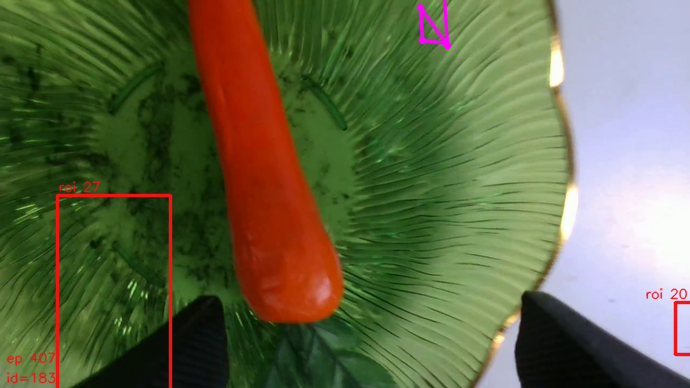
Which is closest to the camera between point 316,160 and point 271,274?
Point 271,274 sits closer.

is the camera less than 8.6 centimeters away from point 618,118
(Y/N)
N

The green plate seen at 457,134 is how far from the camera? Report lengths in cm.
17.9 centimeters.

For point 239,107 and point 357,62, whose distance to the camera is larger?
Point 357,62, it's more distant.

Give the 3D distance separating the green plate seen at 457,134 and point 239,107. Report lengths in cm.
Around 8.0 centimeters.

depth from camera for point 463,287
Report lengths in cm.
Depth: 19.0 centimeters.

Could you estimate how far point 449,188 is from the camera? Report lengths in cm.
18.7 centimeters or so.

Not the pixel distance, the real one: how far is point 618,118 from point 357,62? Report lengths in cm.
I get 10.5 centimeters.

